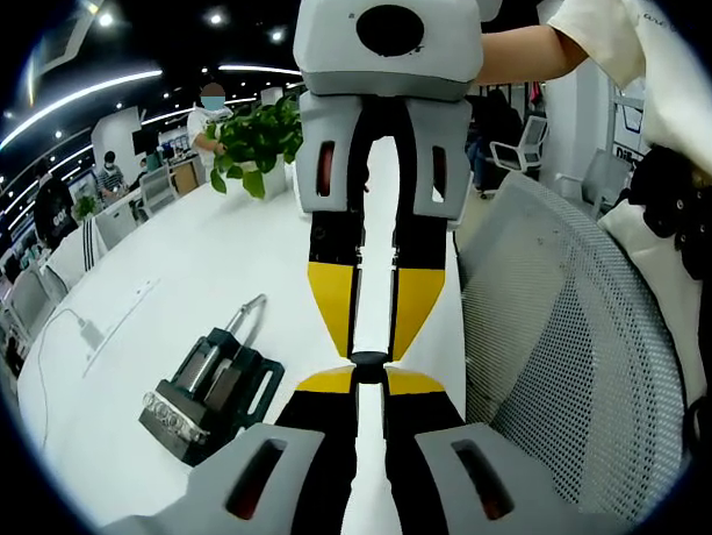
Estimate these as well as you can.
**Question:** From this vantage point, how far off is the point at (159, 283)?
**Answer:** 393 mm

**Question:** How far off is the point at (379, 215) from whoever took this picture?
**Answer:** 503 mm

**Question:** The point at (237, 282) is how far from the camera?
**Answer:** 369 mm

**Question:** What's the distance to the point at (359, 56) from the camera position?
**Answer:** 64 mm

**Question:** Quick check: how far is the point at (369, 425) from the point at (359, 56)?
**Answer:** 241 mm

